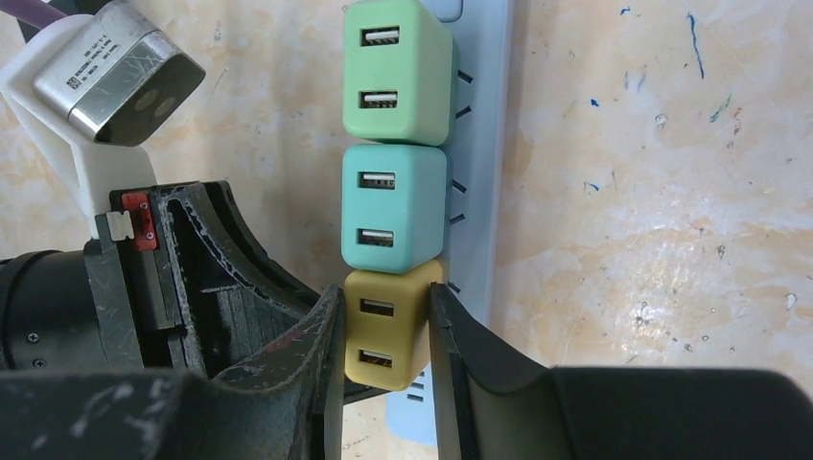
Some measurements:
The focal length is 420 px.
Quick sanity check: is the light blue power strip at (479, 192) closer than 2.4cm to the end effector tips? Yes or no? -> No
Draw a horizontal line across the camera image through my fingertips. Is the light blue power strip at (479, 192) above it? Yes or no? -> Yes
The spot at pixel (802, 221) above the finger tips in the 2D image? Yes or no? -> Yes
